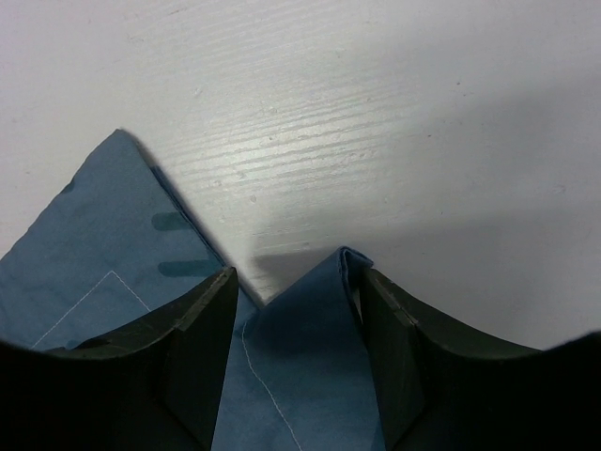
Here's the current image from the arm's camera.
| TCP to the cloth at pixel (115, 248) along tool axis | 23 mm |
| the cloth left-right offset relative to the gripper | 86 mm left |
